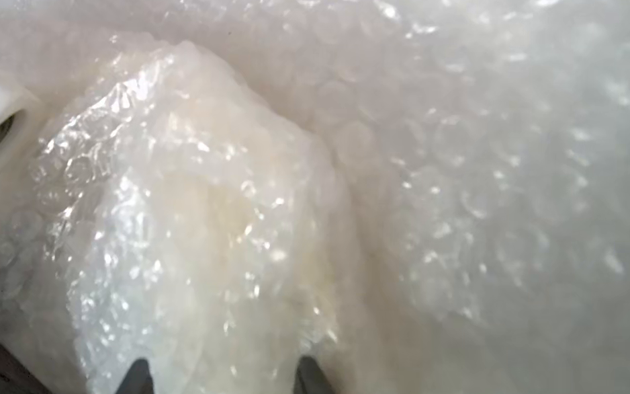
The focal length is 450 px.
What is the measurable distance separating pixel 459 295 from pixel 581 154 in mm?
35

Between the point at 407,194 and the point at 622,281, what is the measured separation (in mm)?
39

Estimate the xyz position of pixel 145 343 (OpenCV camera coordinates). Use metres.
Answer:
(-0.040, 0.032, 0.105)

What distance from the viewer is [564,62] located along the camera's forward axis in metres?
0.097

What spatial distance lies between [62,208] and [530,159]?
0.114m

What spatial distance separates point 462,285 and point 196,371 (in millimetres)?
60

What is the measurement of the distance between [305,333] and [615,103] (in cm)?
7.2

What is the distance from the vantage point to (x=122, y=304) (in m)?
0.108

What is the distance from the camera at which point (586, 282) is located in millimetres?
98

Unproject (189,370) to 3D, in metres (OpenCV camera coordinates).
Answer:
(-0.028, 0.035, 0.103)

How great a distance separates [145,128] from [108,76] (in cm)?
2.1

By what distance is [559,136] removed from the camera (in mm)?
98

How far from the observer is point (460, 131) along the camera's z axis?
10.6 centimetres

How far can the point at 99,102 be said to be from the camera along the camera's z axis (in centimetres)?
11.3

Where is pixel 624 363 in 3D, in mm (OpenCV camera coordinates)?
(52, 26, 96)

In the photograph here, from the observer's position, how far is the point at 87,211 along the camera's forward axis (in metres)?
0.114

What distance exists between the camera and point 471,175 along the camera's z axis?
10.6cm

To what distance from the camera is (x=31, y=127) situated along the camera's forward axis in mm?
109
